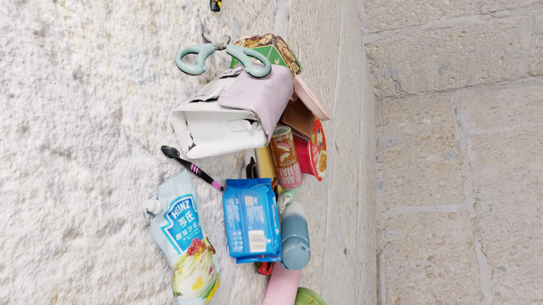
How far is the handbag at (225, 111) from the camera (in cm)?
62.8
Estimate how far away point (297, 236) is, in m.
0.829
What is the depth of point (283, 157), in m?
0.885
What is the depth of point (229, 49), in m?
0.615
